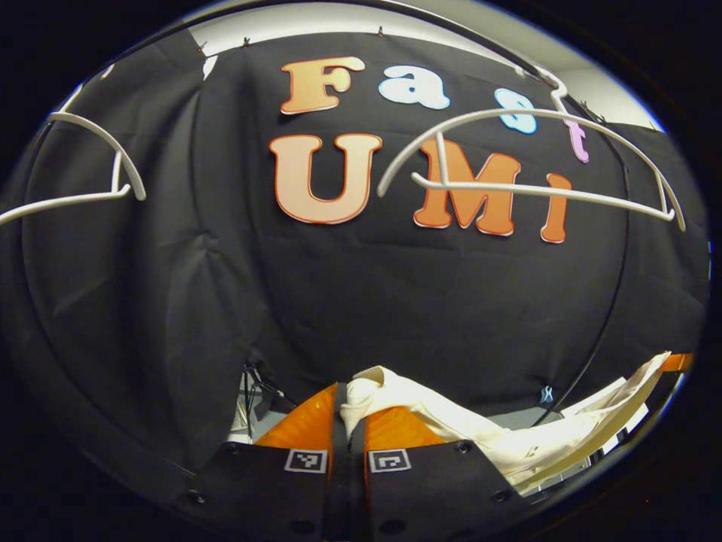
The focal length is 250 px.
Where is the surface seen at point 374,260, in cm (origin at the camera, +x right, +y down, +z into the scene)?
(4.2, -3.7, 72.1)

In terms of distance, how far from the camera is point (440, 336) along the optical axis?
83.0 cm

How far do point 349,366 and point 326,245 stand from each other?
0.557m

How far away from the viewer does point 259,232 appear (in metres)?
0.678

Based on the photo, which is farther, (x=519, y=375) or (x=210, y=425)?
(x=519, y=375)

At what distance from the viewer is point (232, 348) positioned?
675 mm

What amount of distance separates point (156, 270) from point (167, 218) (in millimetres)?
152

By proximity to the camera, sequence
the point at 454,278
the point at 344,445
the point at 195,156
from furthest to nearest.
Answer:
the point at 454,278, the point at 195,156, the point at 344,445

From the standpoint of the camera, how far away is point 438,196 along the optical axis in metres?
0.653

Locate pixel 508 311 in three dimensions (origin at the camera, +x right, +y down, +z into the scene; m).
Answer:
(0.535, 0.163, 0.743)

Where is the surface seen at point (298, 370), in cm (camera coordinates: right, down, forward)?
(-25.7, 47.0, 89.4)

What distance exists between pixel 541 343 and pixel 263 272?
44.10 inches

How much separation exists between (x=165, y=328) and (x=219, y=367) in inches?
10.20

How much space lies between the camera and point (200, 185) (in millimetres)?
526

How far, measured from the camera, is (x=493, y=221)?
0.665 meters

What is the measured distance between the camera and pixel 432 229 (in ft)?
2.286

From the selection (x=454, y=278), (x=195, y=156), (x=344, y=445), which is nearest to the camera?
(x=344, y=445)

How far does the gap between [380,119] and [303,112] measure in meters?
0.228

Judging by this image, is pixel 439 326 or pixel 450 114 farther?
pixel 439 326

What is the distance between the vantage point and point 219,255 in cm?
61.4

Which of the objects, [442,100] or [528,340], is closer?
[442,100]

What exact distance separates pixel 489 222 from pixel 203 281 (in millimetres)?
877

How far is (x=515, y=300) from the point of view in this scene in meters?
0.726
